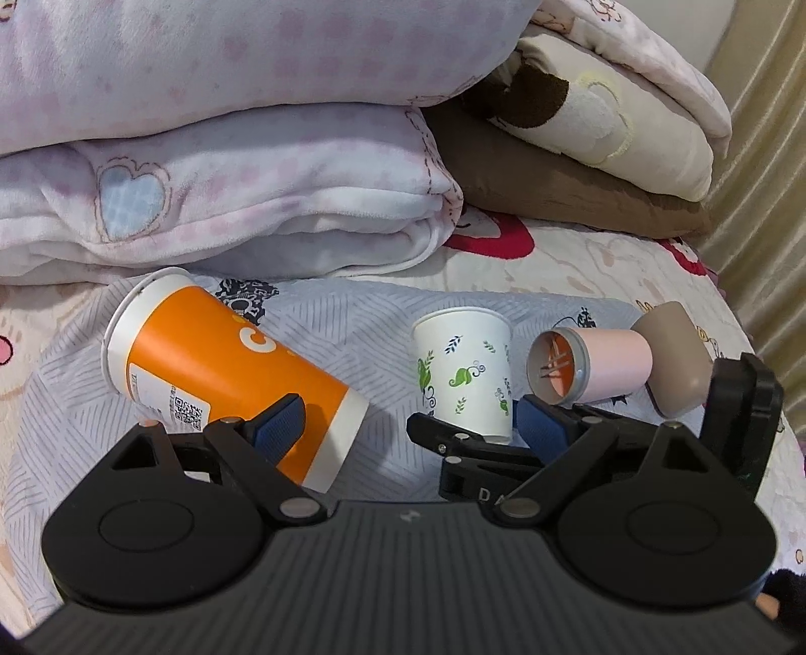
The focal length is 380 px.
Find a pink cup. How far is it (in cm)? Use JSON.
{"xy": [572, 365], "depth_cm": 25.9}
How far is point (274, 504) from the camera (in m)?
0.061
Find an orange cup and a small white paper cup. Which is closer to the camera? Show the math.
Orange cup: at (177, 353), depth ≈ 15.1 cm
Small white paper cup: at (463, 346), depth ≈ 22.1 cm
Depths: 15.1 < 22.1
Answer: orange cup
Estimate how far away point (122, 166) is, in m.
0.198
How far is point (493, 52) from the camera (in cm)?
21.8
